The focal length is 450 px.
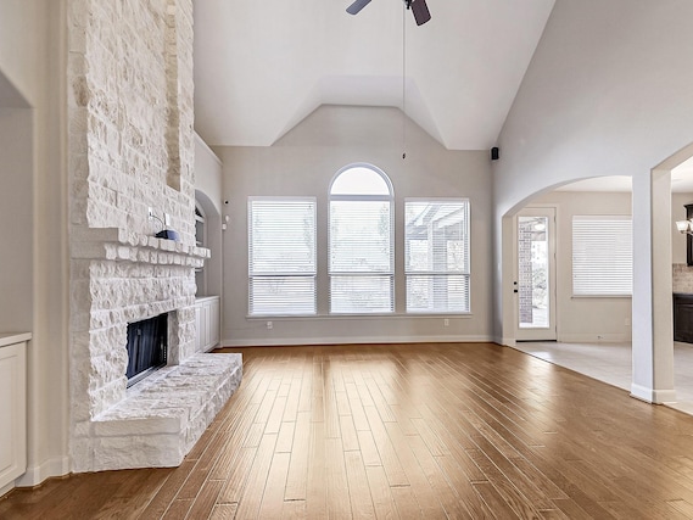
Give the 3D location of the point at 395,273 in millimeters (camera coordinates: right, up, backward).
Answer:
(827, -229, -7622)

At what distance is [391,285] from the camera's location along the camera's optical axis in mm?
7637

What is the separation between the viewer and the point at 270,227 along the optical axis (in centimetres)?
746

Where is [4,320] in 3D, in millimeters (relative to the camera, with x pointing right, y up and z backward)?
(-2012, -358, -2611)

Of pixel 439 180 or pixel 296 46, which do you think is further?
pixel 439 180

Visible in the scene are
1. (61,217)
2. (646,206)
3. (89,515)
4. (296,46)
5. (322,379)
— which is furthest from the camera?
(296,46)

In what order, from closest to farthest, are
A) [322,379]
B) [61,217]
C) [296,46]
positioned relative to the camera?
[61,217] < [322,379] < [296,46]

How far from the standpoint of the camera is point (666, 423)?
3.68 m

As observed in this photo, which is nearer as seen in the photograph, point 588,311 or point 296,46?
point 296,46

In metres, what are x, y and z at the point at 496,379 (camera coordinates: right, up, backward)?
(1.73, -1.38, -5.18)

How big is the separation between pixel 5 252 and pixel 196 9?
13.9ft

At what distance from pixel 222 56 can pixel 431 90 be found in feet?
10.2

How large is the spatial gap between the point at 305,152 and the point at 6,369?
5.71 m

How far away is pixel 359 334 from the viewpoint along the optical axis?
7.54 m

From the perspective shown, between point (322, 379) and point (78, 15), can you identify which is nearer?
point (78, 15)

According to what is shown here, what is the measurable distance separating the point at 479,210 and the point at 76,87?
643cm

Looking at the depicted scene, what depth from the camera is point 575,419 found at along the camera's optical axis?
3.77m

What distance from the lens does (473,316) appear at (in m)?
7.79

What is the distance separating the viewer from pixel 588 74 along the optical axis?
16.9ft

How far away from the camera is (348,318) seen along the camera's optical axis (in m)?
7.52

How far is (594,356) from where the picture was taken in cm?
660

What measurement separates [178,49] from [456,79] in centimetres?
407

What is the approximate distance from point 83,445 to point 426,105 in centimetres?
633
